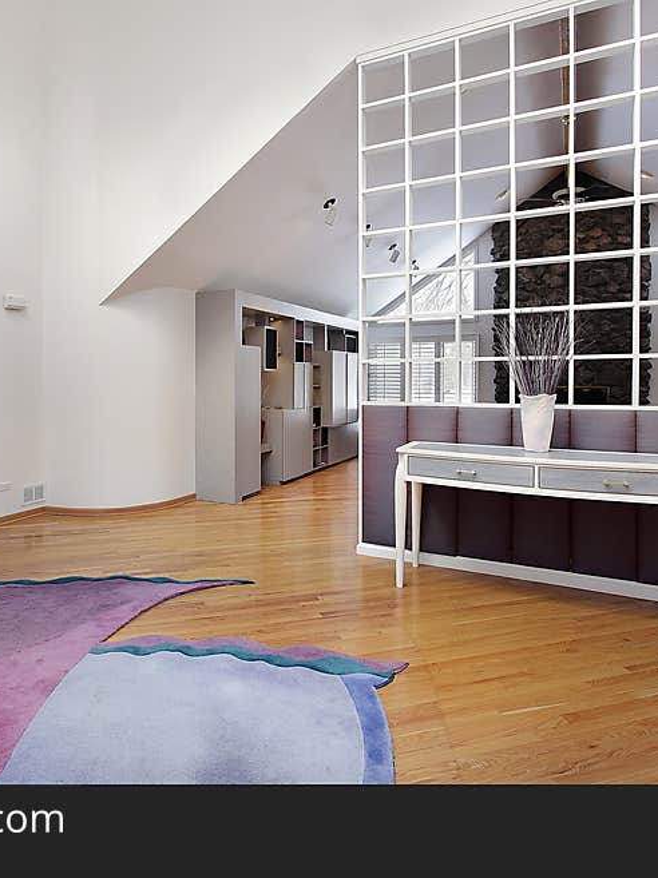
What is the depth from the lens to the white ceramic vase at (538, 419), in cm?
353.5
